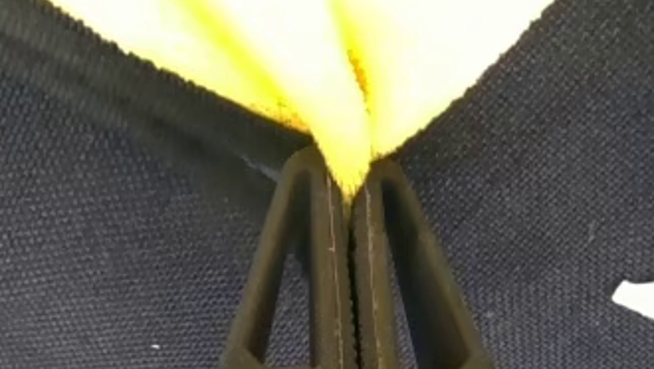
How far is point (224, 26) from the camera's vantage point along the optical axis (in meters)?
0.111

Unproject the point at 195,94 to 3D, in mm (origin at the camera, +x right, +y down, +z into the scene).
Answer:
(-25, -17, 120)

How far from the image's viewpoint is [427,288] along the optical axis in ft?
0.331

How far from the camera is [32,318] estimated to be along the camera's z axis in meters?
0.144

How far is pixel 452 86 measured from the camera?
0.117m

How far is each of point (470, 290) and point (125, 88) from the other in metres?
0.083

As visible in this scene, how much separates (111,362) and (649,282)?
123 millimetres

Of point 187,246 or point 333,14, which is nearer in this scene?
point 333,14

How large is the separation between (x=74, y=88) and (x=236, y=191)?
3.7 centimetres

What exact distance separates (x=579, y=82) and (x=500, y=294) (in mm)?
47

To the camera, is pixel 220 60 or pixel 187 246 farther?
pixel 187 246

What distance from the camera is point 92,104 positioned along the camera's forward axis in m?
0.122

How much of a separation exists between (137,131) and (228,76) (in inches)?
0.93

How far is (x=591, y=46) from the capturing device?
0.390 feet

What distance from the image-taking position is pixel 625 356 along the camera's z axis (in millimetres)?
148

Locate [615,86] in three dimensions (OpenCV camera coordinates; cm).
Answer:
(5.2, -1.8, 12.2)

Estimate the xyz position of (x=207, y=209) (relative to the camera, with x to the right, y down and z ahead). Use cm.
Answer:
(-2.5, 0.5, 13.2)

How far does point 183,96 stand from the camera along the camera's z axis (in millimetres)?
121

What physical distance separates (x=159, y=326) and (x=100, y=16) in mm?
70

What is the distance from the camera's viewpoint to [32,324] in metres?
0.144
